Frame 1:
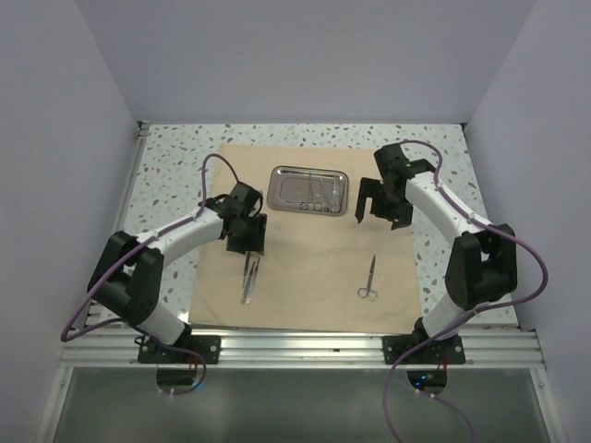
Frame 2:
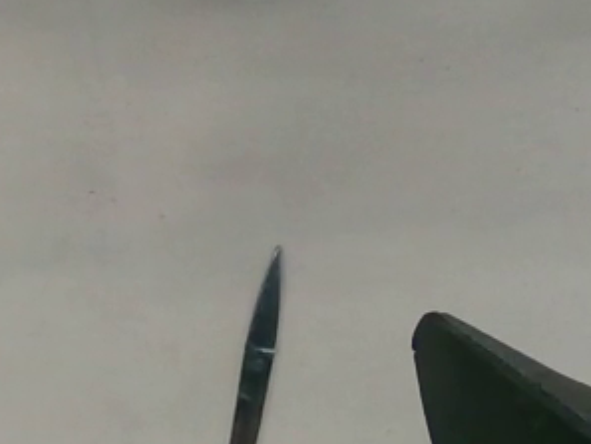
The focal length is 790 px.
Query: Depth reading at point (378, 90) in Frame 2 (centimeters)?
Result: approx. 21.5 cm
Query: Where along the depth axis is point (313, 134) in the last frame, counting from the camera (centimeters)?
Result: approx. 22.2 cm
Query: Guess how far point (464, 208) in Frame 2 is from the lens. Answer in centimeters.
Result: approx. 23.7 cm
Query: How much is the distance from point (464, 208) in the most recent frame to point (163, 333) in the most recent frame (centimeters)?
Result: approx. 10.6 cm
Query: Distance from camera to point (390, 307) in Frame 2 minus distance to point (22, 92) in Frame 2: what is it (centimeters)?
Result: approx. 4.5 cm
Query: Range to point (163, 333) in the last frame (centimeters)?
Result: approx. 26.2 cm
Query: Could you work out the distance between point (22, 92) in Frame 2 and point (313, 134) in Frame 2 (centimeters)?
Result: approx. 8.2 cm
